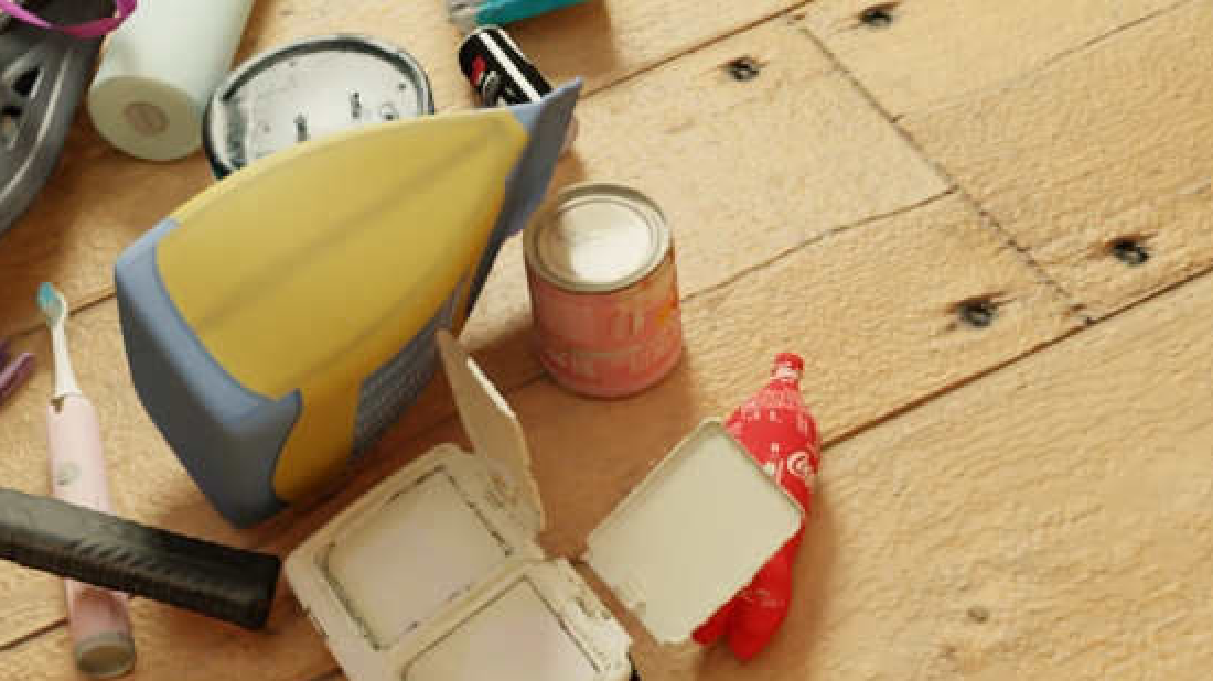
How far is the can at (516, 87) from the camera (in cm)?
103.7
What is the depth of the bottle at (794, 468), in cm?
83.3
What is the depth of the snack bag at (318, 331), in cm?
86.6
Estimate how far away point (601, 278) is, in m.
0.870
